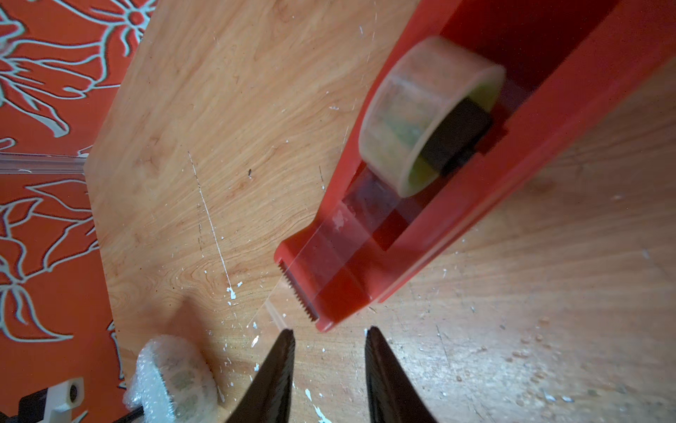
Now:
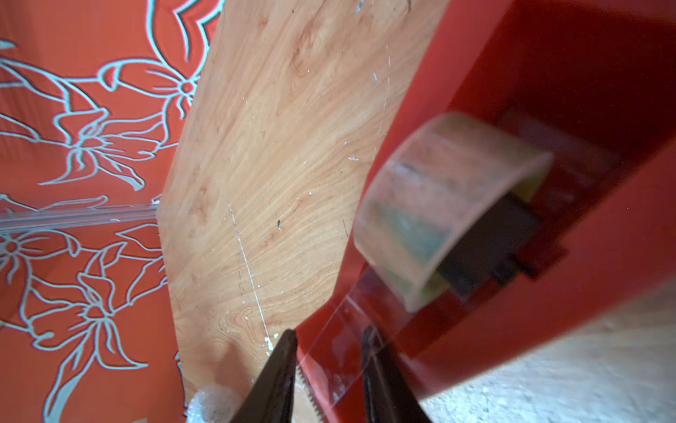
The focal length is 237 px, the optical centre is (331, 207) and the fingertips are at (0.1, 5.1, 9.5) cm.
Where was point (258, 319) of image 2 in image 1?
[220, 270]
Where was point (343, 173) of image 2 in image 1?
[323, 122]
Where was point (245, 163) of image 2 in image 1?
[212, 110]
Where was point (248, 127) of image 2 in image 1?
[218, 70]
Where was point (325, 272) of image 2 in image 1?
[297, 216]
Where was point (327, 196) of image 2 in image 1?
[305, 144]
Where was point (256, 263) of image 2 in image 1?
[220, 215]
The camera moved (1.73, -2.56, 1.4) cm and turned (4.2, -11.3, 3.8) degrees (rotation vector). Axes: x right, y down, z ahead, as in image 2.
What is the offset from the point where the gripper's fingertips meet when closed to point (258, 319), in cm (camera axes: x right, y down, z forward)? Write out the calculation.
Match in image 1: (220, 270)
Lens distortion: small, but non-square pixels can throw off triangulation
Depth by eye ≈ 28.2 cm
Right of the camera ≈ -8.6 cm
Down from the camera ≈ 12.4 cm
Offset = (right, down, depth) − fingertips = (-8.6, 12.4, 28.2) − (0.1, 5.1, 9.5) = (-8.7, 7.3, 18.7) cm
Would closing now pinch that exact spot? no
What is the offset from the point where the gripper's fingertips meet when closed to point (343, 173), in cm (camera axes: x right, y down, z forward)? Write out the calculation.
Match in image 1: (323, 122)
Lens distortion: small, but non-square pixels can throw off triangulation
Depth by eye ≈ 16.7 cm
Right of the camera ≈ 0.9 cm
Down from the camera ≈ -2.2 cm
Offset = (right, down, depth) − fingertips = (0.9, -2.2, 16.7) − (0.1, 5.1, 9.5) = (0.8, -7.3, 7.2) cm
Would closing now pinch that exact spot? no
